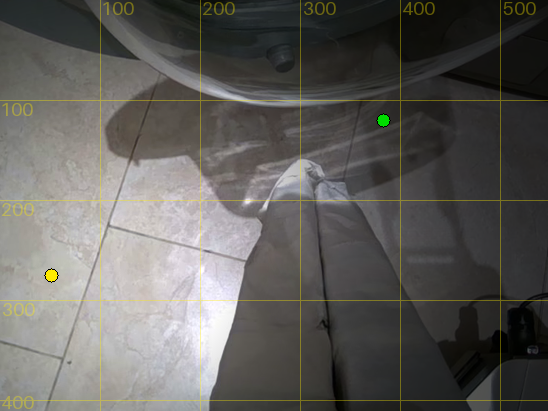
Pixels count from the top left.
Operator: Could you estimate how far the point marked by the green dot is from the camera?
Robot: Approximately 32.8 in
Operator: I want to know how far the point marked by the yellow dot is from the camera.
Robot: Approximately 30.0 in
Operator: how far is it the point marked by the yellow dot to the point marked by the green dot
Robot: Approximately 23.8 in
